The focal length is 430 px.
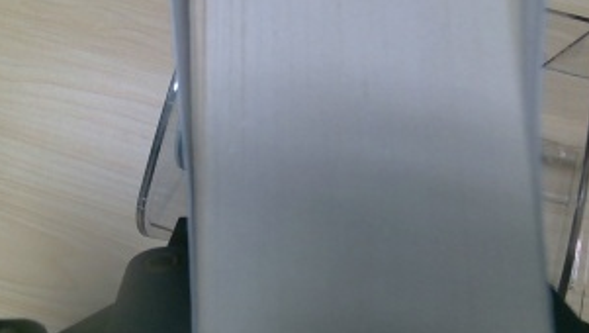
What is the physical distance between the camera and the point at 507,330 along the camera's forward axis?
63 mm

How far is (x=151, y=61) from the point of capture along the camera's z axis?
0.312 m

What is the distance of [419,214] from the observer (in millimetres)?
65

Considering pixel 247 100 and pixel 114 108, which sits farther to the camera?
pixel 114 108

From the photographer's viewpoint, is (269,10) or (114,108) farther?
(114,108)

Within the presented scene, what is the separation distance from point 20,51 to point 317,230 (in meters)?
0.338

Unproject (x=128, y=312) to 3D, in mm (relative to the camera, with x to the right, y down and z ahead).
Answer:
(-27, 24, 67)

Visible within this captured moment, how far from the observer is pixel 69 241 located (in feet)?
0.919

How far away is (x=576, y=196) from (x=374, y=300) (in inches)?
11.59

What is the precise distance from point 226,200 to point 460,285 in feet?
0.120

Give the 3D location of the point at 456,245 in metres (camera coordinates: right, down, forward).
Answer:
(0.024, 0.012, 0.064)

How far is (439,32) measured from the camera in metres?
0.067

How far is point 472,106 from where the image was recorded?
67 mm

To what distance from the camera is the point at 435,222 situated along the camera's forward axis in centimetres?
6.5

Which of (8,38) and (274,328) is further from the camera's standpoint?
(8,38)

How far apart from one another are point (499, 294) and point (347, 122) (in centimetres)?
3.4

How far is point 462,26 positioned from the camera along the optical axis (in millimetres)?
68

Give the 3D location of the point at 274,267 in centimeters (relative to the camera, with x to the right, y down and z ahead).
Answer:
(-0.3, 1.5, 6.2)

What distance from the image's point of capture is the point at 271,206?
0.208 feet

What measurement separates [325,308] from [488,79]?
0.043 metres
